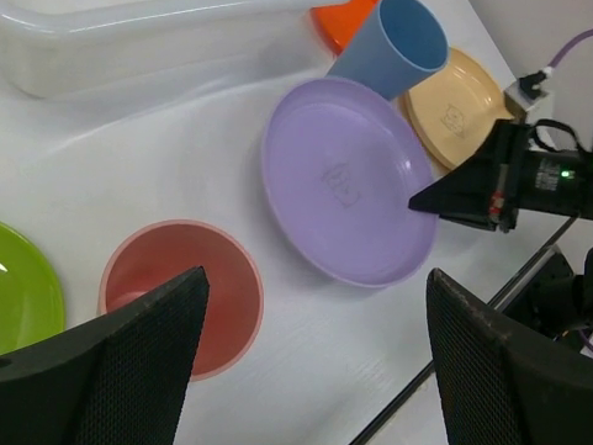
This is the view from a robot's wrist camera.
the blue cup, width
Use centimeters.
7.6
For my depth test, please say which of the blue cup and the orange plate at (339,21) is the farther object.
orange plate
